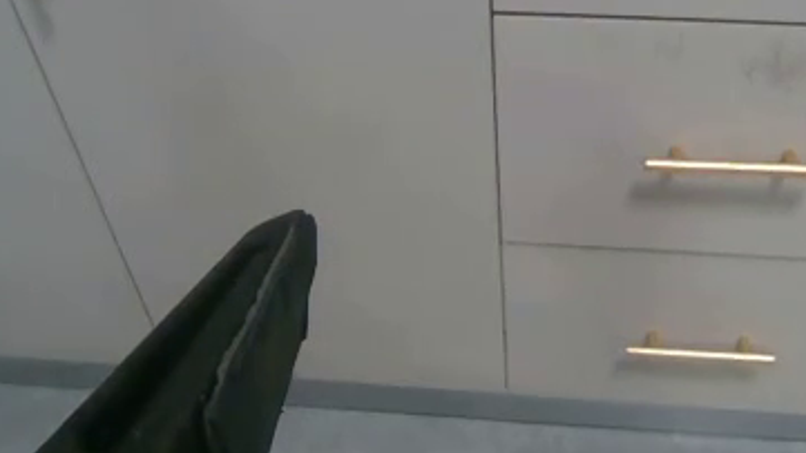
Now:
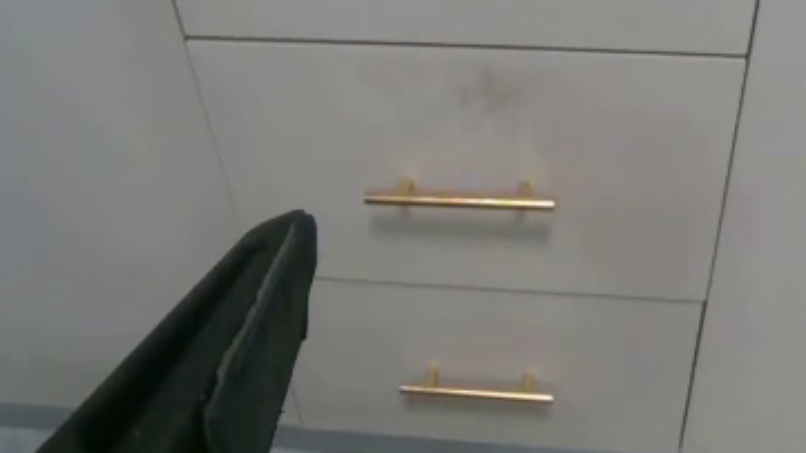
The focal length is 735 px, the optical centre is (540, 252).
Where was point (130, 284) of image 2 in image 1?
[365, 253]
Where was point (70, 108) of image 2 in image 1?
[361, 79]
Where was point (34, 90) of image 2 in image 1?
[330, 62]
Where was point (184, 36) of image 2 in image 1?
[491, 12]
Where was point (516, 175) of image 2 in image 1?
[779, 145]
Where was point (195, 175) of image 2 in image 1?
[465, 145]
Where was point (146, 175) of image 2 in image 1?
[415, 145]
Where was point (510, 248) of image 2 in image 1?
[754, 216]
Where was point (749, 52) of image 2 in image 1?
out of view
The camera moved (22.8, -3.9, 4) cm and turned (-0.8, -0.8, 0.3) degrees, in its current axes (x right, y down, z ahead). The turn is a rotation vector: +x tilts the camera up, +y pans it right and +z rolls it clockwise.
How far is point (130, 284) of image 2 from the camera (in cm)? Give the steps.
Match in image 1: (365, 253)
Lens distortion: small
Corrected for the turn = (365, 253) rotated by (0.8, 0.8, -0.3) degrees = (376, 244)
Disparity in x = 376 - 130 = 246 px
Pixels from centre = 376 - 540 = -164 px
Depth = (focal length * move right - pixels from centre * move ahead) / disparity = (735 * 22.8 - (-164) * 4) / 246 = (16758 - (-656)) / 246 = 17414 / 246 = 70.8 cm
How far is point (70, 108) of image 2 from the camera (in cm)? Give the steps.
Match in image 1: (361, 79)
Lens distortion: small
Corrected for the turn = (361, 79) rotated by (0.8, 0.8, -0.3) degrees = (370, 70)
Disparity in x = 370 - 70 = 300 px
Pixels from centre = 370 - 540 = -170 px
Depth = (focal length * move right - pixels from centre * move ahead) / disparity = (735 * 22.8 - (-170) * 4) / 300 = (16758 - (-680)) / 300 = 17438 / 300 = 58.1 cm
